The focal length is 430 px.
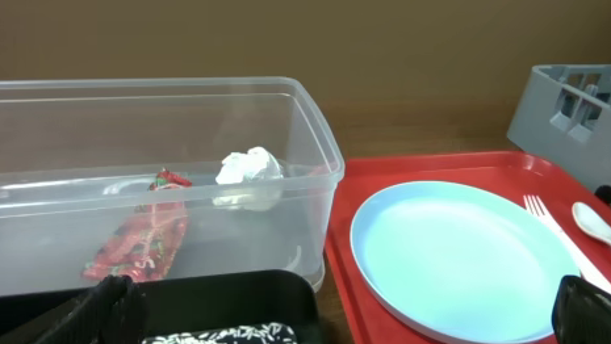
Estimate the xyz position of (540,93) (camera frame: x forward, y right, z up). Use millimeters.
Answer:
(502, 295, 98)

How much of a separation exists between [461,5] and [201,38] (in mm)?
374

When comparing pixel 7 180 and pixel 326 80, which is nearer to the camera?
pixel 7 180

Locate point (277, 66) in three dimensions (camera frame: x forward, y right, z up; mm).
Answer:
(594, -37, 148)

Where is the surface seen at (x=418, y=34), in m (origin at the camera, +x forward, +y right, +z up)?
(0.608, 0.167, 0.204)

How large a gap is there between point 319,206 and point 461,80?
0.485 meters

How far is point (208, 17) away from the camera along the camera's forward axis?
0.543 meters

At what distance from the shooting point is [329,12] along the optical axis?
568 mm

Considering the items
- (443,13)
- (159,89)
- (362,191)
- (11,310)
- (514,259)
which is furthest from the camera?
(443,13)

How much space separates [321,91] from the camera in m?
0.626

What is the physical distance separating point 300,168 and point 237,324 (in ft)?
0.467

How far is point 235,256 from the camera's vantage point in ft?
0.947

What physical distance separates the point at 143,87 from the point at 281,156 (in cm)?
14.8

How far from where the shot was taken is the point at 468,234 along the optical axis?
0.379m

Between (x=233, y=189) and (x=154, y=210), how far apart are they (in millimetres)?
45

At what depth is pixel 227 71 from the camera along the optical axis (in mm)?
585

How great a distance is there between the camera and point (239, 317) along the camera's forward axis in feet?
0.961

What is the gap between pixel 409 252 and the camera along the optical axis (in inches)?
14.08

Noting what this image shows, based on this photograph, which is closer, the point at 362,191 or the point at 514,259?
the point at 514,259

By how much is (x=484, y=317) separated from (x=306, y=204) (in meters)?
0.155

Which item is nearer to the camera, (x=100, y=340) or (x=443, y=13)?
(x=100, y=340)

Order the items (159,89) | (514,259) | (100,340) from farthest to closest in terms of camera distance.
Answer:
(159,89), (514,259), (100,340)

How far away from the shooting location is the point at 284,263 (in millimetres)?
308
